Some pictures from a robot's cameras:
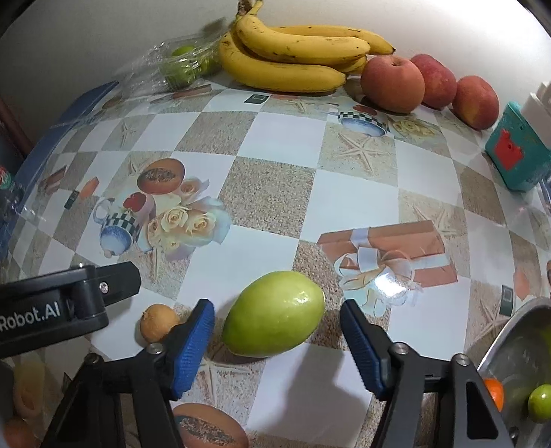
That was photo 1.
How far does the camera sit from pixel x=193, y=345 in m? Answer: 0.077
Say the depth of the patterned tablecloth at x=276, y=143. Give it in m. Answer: 0.191
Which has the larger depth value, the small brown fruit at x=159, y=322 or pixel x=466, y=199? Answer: pixel x=466, y=199
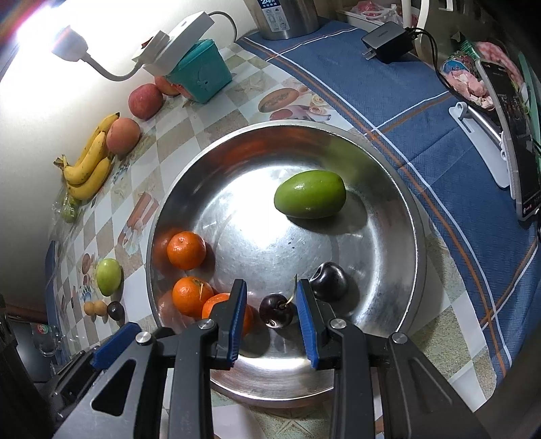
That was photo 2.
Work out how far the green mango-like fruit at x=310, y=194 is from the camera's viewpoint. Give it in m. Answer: 0.143
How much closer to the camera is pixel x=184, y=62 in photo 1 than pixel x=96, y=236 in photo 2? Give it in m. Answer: 0.053
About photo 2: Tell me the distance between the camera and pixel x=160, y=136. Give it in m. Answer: 0.279
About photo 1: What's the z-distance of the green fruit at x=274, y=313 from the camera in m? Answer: 0.093
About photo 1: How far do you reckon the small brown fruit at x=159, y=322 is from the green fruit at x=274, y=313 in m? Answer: 0.068
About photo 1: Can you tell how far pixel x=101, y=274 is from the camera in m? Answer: 0.081
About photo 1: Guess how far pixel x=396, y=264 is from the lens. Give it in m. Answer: 0.135
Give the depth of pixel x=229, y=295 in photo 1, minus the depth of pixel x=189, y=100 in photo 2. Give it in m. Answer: -0.151
